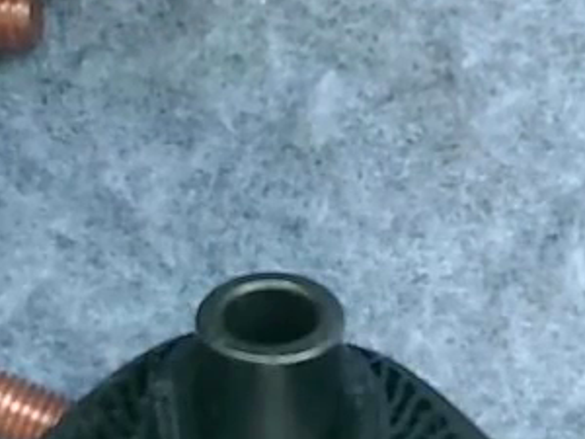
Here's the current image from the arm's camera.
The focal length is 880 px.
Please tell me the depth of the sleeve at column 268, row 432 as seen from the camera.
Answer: 4.3 inches
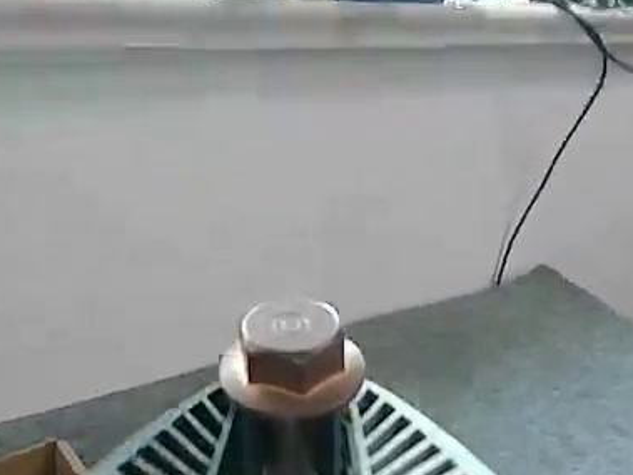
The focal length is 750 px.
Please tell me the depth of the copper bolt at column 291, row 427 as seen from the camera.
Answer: 4.6 inches
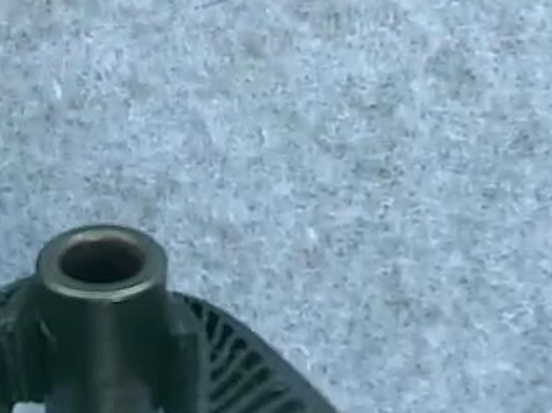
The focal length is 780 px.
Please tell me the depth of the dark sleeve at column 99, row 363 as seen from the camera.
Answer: 4.4 inches
